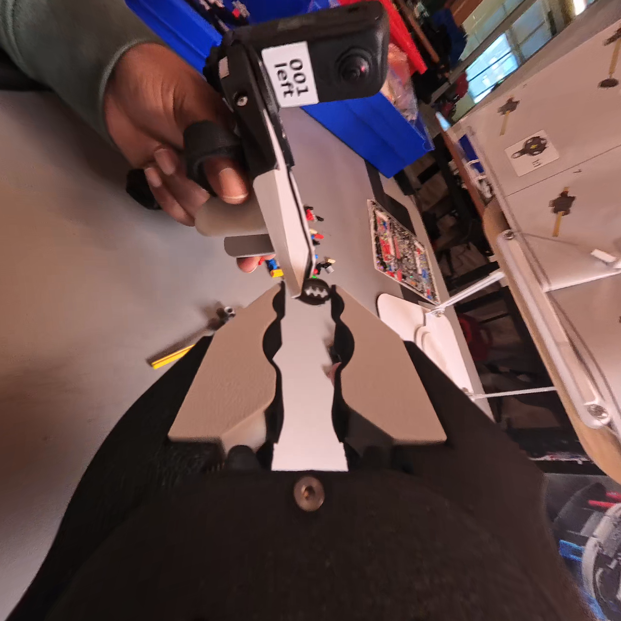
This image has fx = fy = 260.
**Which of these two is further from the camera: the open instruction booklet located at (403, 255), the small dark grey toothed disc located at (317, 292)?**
open instruction booklet

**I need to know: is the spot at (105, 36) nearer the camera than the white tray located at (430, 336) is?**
Yep

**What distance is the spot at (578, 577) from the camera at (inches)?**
12.7

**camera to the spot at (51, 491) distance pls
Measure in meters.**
0.127

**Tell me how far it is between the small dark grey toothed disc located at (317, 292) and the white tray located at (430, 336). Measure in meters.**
0.334

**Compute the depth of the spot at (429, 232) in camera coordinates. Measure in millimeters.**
1942

